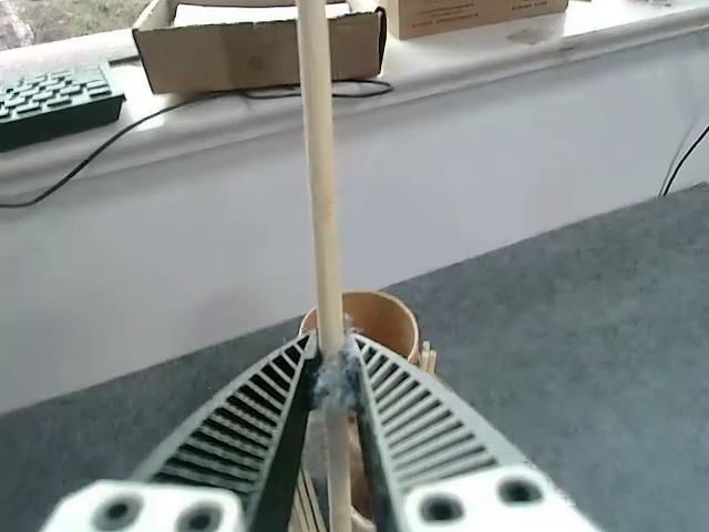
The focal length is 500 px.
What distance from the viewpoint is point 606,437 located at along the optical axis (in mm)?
434

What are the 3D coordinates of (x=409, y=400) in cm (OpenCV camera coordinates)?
(1.1, 2.8, 10.2)

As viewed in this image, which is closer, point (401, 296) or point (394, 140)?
point (394, 140)

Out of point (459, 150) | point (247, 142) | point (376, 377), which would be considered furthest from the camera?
point (459, 150)

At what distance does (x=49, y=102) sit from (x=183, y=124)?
0.091m

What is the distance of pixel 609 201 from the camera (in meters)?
0.660

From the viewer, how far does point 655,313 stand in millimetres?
534

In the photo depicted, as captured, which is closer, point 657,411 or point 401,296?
point 657,411

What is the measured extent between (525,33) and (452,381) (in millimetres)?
341

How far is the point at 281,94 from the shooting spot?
39.7cm

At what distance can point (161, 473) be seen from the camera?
0.083 m

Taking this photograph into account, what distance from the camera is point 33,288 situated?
44.0 centimetres

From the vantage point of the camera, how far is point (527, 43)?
1.517ft

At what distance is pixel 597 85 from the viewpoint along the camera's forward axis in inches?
21.22

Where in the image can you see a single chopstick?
(316,166)

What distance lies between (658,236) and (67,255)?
0.658 m

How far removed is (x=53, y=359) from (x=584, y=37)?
0.595m

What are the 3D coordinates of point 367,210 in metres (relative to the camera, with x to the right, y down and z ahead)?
(0.013, -0.057, 0.520)
